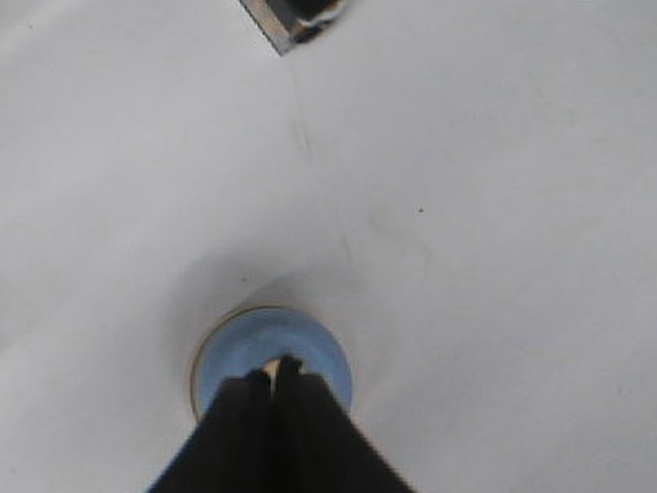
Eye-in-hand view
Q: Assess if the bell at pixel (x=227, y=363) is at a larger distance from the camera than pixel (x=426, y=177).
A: No.
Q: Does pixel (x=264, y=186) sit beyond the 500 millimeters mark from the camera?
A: No.
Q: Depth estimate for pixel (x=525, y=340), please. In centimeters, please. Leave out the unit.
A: 33.5
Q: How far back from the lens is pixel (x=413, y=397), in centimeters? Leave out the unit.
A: 32.2
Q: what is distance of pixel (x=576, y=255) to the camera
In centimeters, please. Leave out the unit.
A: 34.5
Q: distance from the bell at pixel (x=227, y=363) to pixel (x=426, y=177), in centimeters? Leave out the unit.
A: 11.8
